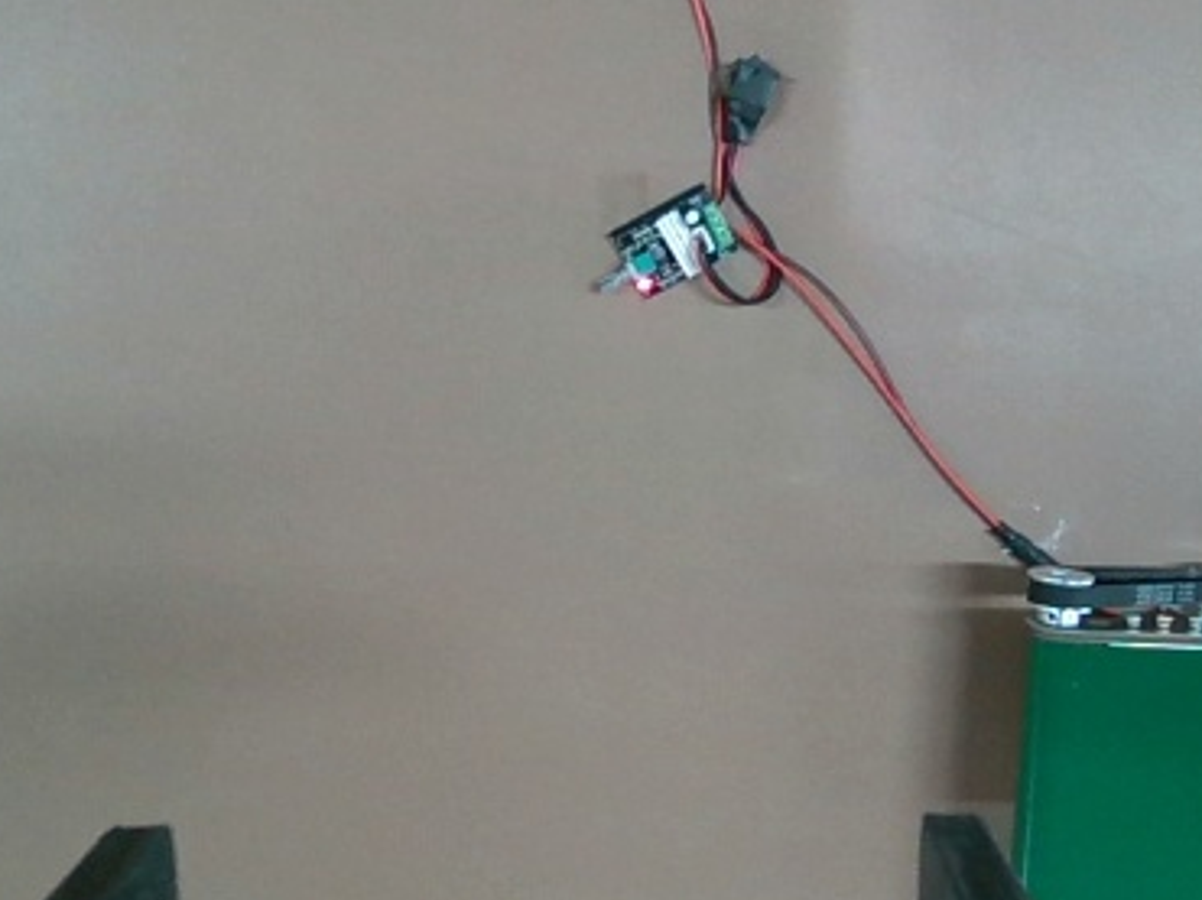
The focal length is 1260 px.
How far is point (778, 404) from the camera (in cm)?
59.2
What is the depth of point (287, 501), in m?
0.580
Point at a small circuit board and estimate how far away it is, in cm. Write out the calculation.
Position in the image: (674, 242)
Edge pixels: (605, 277), (724, 217)
Size in pixels = sqrt((724 - 605)^2 + (277 - 217)^2) = 133 px
True size ≈ 6.1 cm
Distance from the camera = focal length * true size / size in pixels = 1260 * 6.1 / 133 = 57.8 cm
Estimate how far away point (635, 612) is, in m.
0.595
